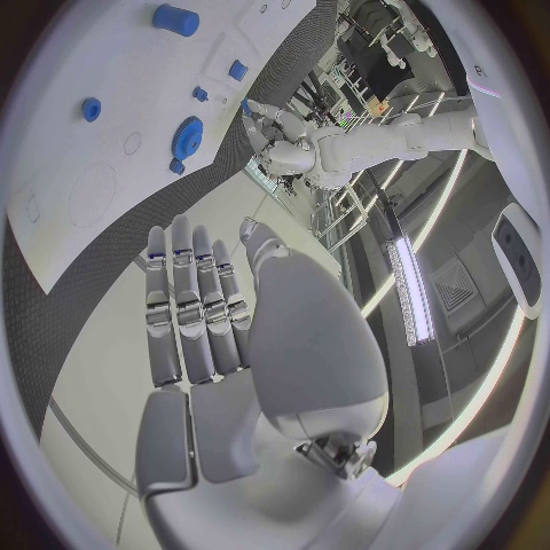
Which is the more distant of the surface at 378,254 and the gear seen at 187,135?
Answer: surface at 378,254
